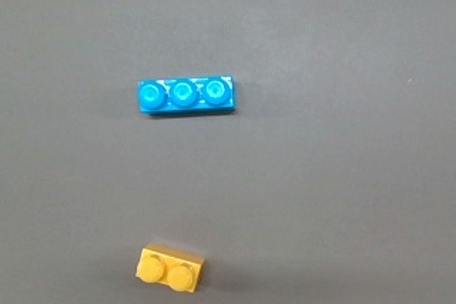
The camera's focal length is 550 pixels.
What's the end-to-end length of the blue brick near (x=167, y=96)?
4 inches

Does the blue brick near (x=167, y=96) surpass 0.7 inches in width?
yes

